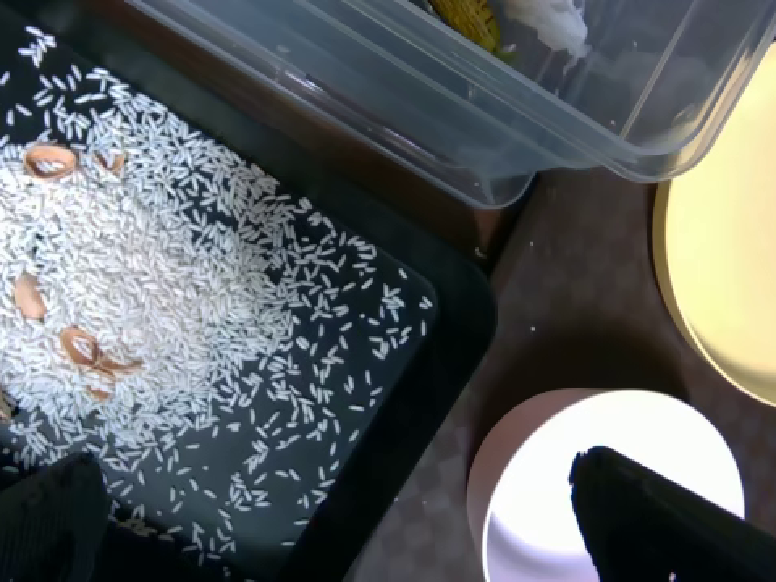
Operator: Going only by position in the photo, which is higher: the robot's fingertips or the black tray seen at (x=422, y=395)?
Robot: the black tray seen at (x=422, y=395)
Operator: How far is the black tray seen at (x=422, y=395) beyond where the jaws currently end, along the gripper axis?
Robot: roughly 0.120 metres
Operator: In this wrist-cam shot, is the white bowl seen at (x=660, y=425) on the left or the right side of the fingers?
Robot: right
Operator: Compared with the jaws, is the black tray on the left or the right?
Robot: right
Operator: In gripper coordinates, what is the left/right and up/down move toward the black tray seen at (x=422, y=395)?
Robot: 0.039 metres right, 0.072 metres down
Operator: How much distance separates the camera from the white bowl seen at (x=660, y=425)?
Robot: roughly 0.233 metres
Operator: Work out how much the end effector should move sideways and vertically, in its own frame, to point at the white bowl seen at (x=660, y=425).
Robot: 0.146 metres right, 0.084 metres down
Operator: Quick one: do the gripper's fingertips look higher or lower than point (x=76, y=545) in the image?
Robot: higher
